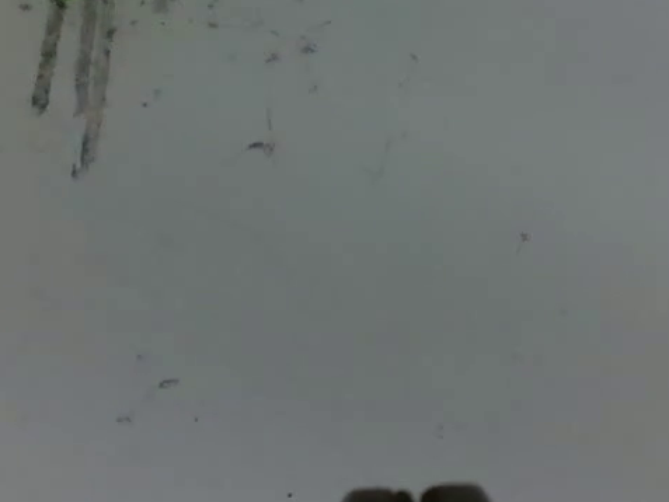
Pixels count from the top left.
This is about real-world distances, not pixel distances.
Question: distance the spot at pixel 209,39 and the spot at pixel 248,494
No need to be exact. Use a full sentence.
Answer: From the spot at pixel 209,39 to the spot at pixel 248,494 it is 13 centimeters.

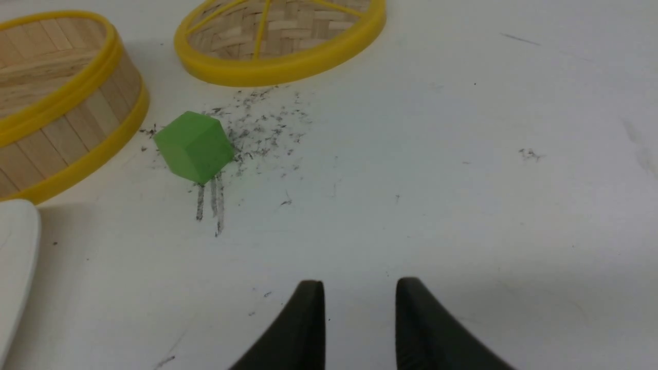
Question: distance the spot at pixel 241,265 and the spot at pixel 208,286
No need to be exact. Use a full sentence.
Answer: From the spot at pixel 241,265 to the spot at pixel 208,286 it is 2 centimeters.

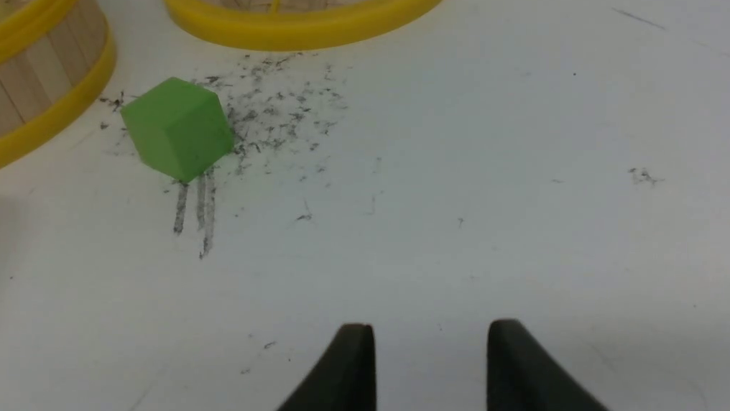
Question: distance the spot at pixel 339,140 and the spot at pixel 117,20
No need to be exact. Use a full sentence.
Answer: From the spot at pixel 339,140 to the spot at pixel 117,20 it is 23 centimeters.

